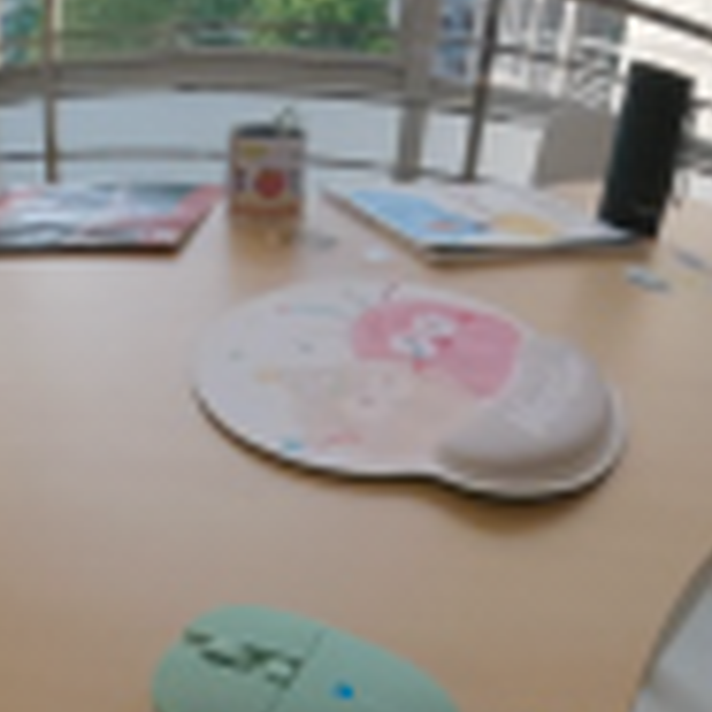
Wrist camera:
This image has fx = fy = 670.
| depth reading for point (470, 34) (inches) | 68.0 |
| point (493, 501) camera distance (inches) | 11.9 |
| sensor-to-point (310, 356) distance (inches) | 15.4 |
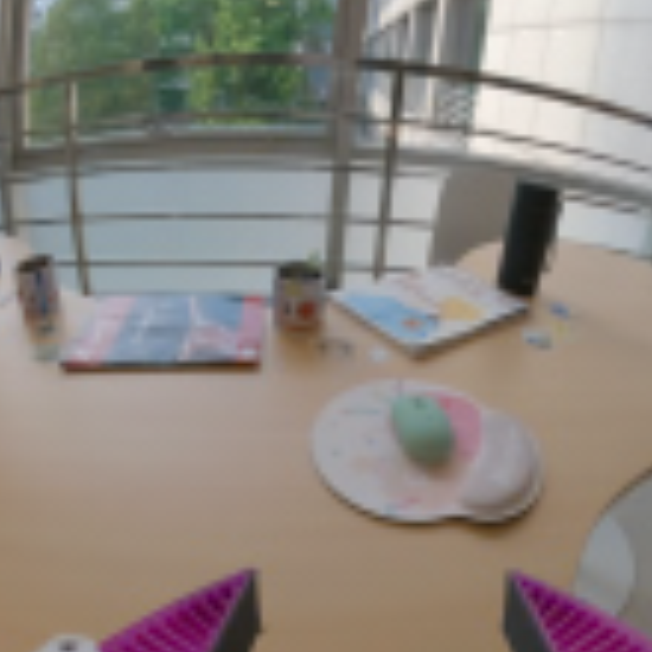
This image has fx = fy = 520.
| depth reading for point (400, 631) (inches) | 13.8 |
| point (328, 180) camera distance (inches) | 79.3 |
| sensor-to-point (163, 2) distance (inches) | 66.1 |
